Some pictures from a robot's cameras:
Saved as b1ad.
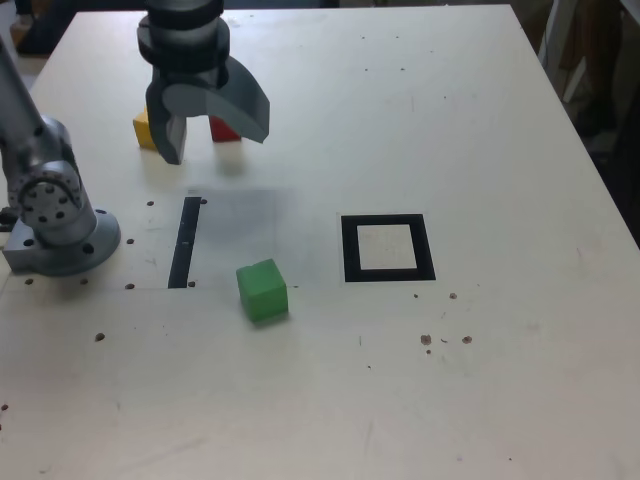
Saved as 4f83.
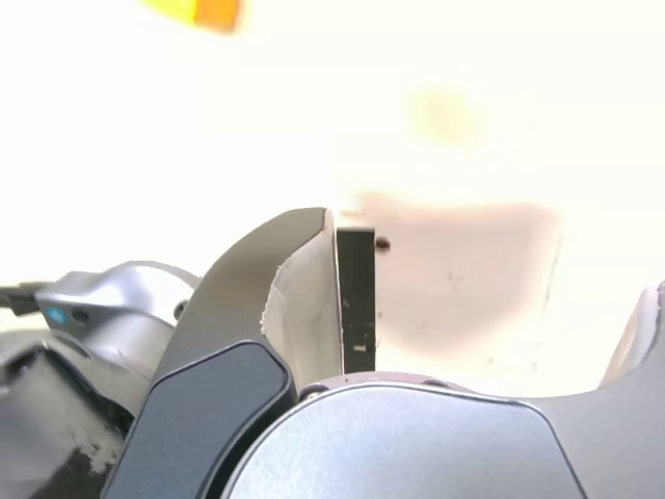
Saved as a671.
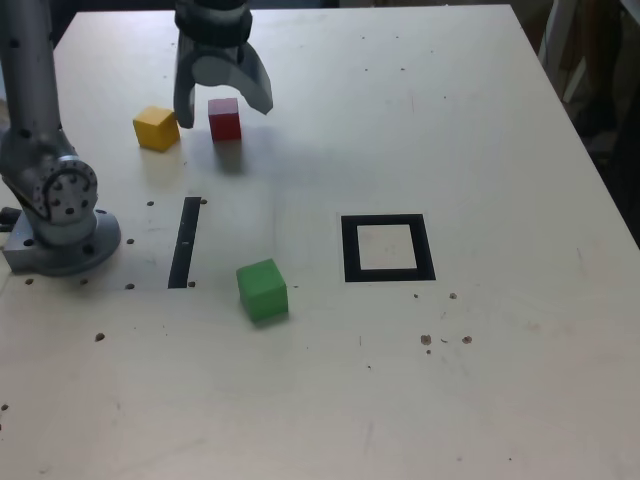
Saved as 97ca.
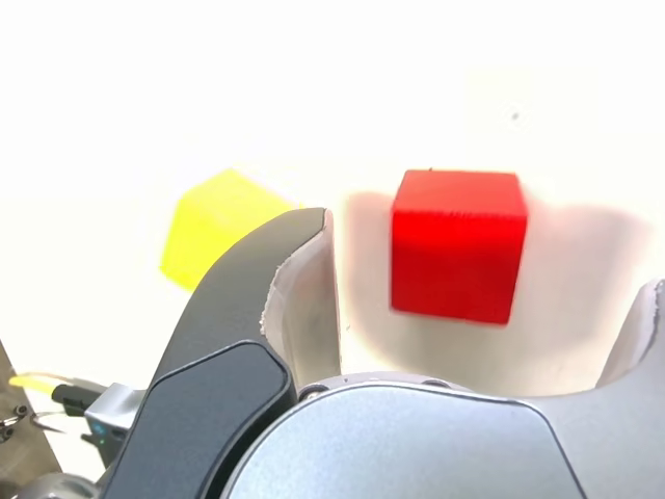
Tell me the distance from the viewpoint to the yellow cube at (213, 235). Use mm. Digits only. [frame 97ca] 151
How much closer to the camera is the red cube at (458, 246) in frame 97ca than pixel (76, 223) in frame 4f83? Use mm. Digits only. 109
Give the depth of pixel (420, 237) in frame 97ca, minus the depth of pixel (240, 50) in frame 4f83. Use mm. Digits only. -48
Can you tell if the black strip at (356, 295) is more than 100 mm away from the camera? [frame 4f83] Yes
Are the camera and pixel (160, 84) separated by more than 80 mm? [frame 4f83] Yes
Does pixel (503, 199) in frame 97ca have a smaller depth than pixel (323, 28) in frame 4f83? Yes
